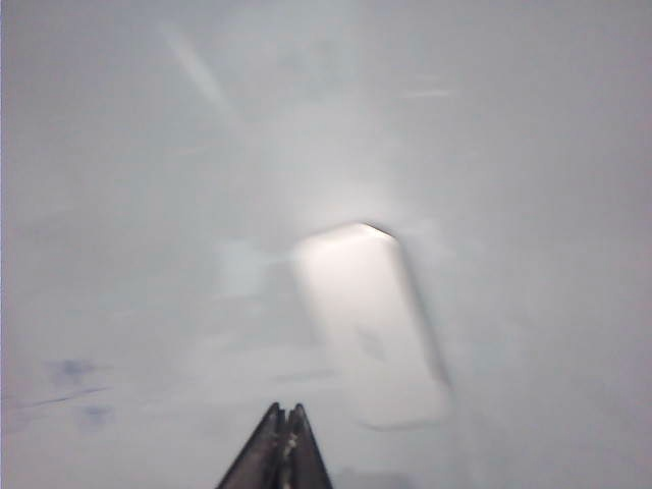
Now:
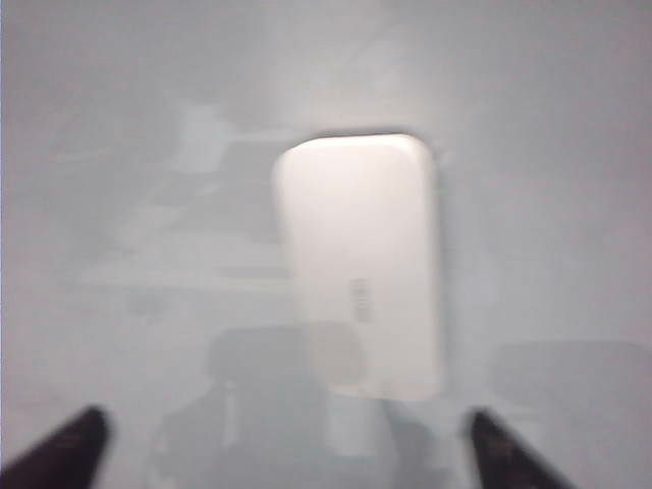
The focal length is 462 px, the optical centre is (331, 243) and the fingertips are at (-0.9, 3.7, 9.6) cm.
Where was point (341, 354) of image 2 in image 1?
[371, 391]
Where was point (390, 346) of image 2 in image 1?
[402, 376]
